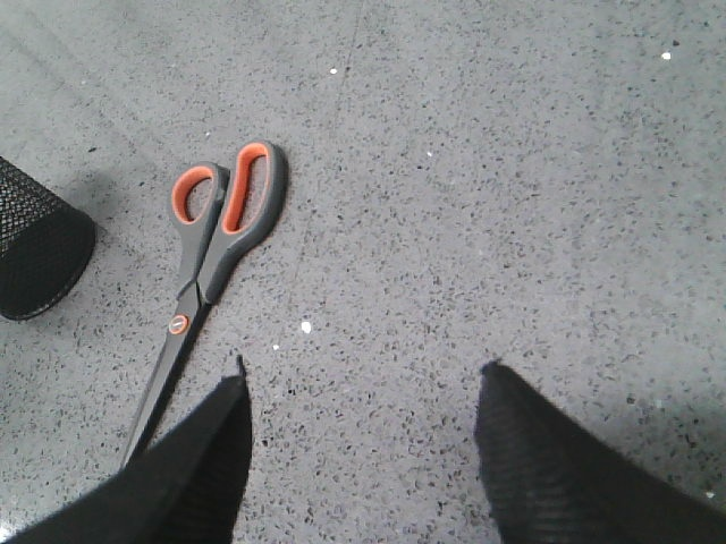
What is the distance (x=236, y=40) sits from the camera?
42.2 cm

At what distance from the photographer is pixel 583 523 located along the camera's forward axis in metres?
0.068

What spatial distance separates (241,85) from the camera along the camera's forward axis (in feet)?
1.283

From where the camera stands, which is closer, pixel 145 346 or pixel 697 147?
pixel 697 147

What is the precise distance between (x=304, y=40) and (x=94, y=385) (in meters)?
0.260

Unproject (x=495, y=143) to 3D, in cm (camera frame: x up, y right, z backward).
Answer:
(6.0, 6.5, -28.4)

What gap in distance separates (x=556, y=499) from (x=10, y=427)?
333 millimetres

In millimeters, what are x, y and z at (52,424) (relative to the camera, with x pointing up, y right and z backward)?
(-89, -170, -304)

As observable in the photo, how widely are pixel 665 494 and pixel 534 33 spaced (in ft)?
0.964

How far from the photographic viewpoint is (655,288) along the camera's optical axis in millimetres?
221

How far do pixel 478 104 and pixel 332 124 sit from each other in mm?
88

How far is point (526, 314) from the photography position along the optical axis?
235 mm

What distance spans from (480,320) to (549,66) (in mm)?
148

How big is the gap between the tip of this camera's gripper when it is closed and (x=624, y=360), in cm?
13.6

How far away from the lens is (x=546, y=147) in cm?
27.2

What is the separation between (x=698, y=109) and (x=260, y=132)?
0.243m

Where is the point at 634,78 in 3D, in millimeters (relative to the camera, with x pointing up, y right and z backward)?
(88, 130, -272)

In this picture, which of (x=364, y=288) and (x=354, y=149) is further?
(x=354, y=149)

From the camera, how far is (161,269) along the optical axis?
1.083 ft

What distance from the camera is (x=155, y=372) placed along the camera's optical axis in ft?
0.936

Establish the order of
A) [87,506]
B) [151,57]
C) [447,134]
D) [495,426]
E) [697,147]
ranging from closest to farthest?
[87,506]
[495,426]
[697,147]
[447,134]
[151,57]

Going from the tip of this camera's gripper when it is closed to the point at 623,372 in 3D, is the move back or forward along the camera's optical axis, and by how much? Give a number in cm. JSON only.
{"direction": "forward", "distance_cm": 9.3}

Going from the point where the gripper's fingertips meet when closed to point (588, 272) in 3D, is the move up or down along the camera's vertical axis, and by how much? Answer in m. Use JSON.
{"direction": "up", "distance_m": 0.027}

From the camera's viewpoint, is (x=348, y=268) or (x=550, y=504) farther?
(x=348, y=268)

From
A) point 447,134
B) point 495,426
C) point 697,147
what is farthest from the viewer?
point 447,134

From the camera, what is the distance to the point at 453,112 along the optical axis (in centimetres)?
30.6

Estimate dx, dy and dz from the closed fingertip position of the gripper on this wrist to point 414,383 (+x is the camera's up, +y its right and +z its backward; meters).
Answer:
(-0.021, 0.020, -0.121)
